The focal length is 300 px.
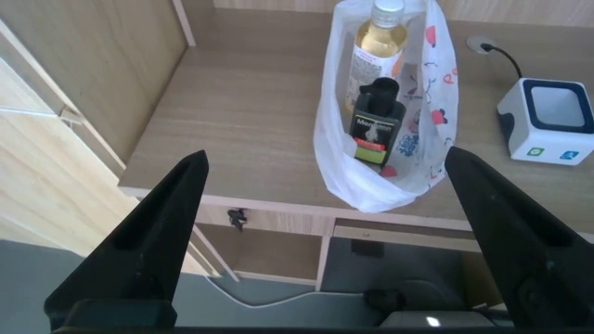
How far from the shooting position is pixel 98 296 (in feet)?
0.228

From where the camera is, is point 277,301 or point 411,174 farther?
point 277,301

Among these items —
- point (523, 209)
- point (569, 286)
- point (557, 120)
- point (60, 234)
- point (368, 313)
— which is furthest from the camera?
point (368, 313)

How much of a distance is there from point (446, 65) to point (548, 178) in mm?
223

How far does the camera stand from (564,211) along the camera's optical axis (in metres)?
0.422

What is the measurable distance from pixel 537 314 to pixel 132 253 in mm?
107

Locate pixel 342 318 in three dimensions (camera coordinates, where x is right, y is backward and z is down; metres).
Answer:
(0.154, -1.013, 0.478)

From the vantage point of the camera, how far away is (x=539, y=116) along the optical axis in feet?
1.442

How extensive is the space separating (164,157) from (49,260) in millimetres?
1035

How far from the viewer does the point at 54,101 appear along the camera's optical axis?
14.68 inches

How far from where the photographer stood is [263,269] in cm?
99.0

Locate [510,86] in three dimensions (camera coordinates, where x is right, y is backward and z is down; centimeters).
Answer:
(38.9, -55.8, -15.7)

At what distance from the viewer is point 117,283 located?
72mm

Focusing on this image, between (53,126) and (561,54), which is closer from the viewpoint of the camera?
(53,126)

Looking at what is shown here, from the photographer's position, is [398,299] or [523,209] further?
[398,299]

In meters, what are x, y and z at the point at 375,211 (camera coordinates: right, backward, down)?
(0.102, -0.395, 0.050)

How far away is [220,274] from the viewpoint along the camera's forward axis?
1.075 m

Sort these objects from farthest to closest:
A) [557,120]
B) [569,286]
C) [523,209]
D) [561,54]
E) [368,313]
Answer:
[368,313] > [561,54] > [557,120] > [523,209] > [569,286]

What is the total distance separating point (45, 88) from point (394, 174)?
0.456 meters

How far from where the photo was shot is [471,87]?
55.8 cm

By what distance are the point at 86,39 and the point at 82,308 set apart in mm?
444

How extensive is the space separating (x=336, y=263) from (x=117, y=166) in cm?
82.1

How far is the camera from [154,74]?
0.541 metres
